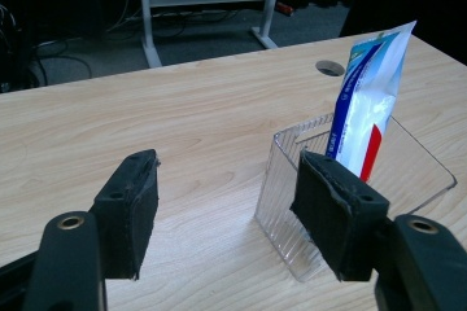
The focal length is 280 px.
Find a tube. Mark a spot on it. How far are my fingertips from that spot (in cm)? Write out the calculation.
Where the fingertips would meet: at (223, 174), depth ≈ 11.4 cm
Tube: at (365, 103), depth ≈ 21.3 cm
Forward = object depth - fingertip depth = 21.3 - 11.4 = 9.9 cm
Right of the fingertips ≈ 11.6 cm
Down from the fingertips ≈ -4.8 cm
Distance = sqrt(forward^2 + right^2 + down^2) = sqrt(9.9^2 + 11.6^2 + (-4.8)^2) = 16.0 cm
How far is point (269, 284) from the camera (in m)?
0.25
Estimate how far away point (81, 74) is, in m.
1.48
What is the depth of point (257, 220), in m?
0.29
